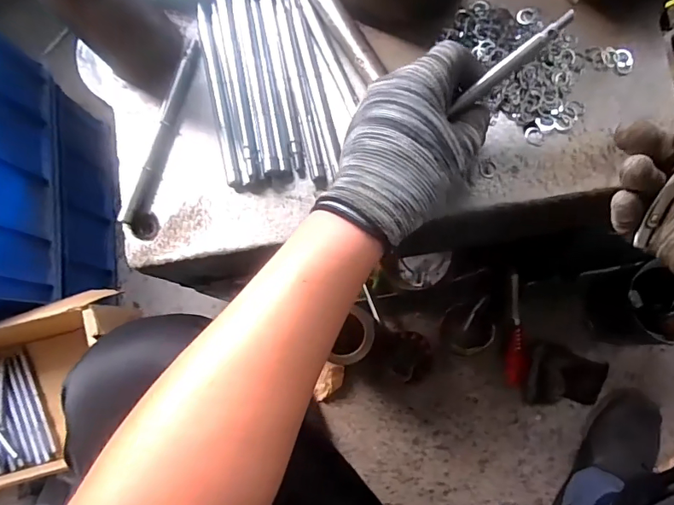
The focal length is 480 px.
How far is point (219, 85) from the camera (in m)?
0.388
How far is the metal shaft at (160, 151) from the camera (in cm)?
39.5
